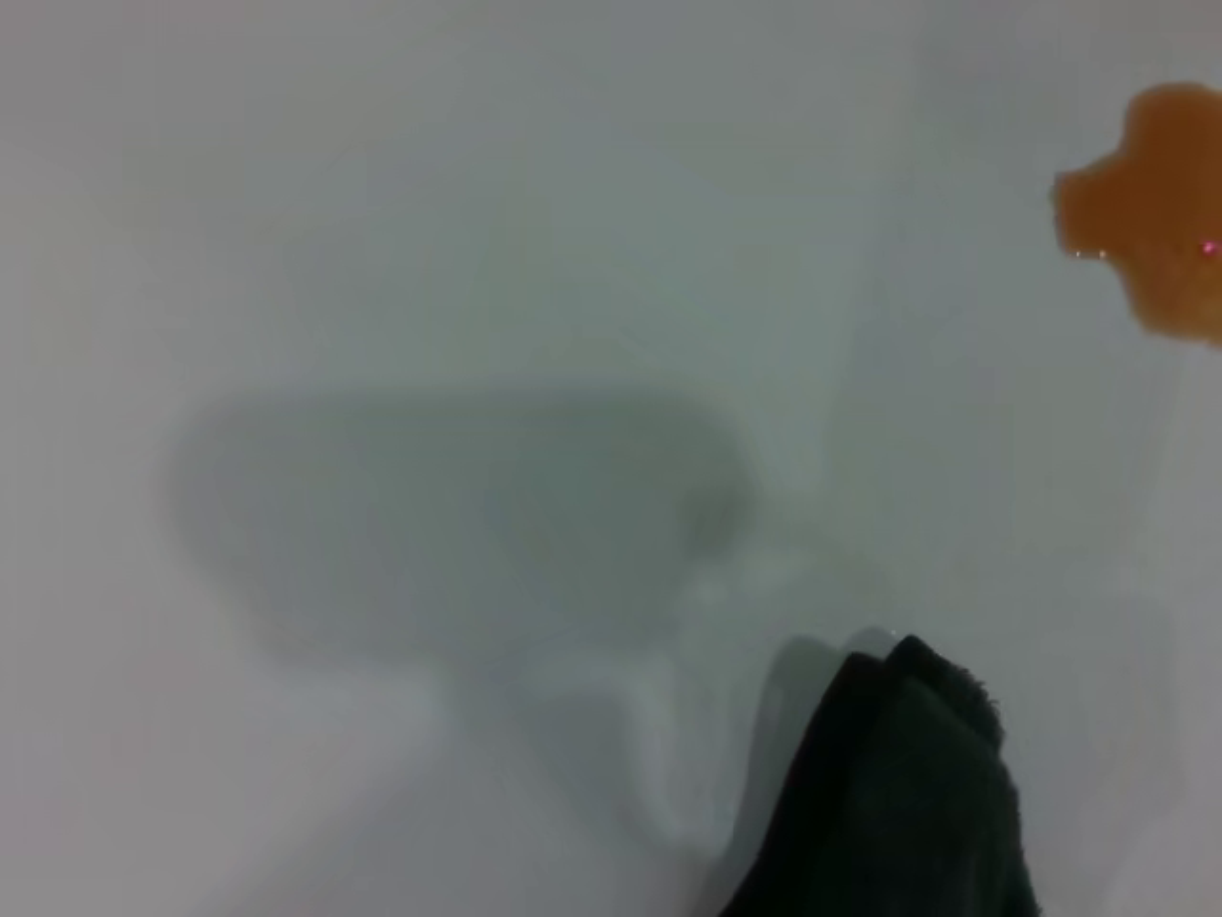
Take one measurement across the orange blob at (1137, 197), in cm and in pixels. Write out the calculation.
Real size ≈ 4.6 cm
Opposite edges: (1137, 96), (1137, 318)
Size in pixels = 318 − 96 = 222 px
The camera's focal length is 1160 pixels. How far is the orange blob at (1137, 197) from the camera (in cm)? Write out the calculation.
Distance from the camera = focal length × real size ÷ size in pixels = 1160 × 4.6 ÷ 222 = 24.0 cm
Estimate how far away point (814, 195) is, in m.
0.230
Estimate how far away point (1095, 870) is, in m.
0.206
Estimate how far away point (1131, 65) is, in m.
0.236
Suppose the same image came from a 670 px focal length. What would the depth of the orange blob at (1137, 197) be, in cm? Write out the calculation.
Distance from the camera = focal length × real size ÷ size in pixels = 670 × 4.6 ÷ 222 = 13.9 cm
